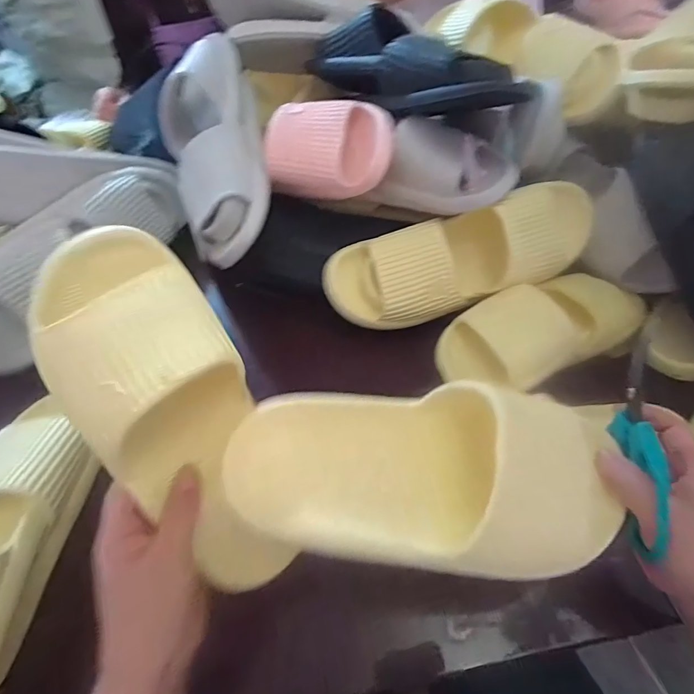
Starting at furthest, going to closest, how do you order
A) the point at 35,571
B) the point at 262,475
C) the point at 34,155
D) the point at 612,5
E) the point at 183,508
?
the point at 612,5 > the point at 34,155 > the point at 35,571 > the point at 183,508 > the point at 262,475

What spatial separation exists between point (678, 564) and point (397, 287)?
31.8 cm

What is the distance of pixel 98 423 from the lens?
263 millimetres

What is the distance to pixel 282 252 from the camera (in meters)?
0.53

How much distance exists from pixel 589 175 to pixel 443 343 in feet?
0.88

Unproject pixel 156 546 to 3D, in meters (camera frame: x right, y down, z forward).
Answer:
(-0.112, 0.117, 0.275)

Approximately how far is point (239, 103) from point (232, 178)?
0.391 feet

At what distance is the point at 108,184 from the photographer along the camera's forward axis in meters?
0.54

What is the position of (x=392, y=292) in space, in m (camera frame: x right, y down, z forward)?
(0.051, -0.062, 0.462)

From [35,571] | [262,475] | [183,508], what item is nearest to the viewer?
[262,475]

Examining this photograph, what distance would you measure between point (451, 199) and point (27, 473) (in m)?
0.45

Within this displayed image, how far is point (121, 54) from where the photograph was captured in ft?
3.02

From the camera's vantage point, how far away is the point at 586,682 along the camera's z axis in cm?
51.4

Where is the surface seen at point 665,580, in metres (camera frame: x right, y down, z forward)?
(0.208, 0.151, 0.280)

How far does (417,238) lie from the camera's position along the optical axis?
453mm

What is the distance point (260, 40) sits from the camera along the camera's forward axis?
496 millimetres

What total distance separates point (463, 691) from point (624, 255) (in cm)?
55.3

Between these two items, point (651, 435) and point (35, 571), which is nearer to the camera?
point (651, 435)

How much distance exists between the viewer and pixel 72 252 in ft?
0.91

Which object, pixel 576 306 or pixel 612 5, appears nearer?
pixel 576 306

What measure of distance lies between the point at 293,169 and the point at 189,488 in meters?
0.31

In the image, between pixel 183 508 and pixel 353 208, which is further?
pixel 353 208

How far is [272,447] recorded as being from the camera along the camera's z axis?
0.874 feet
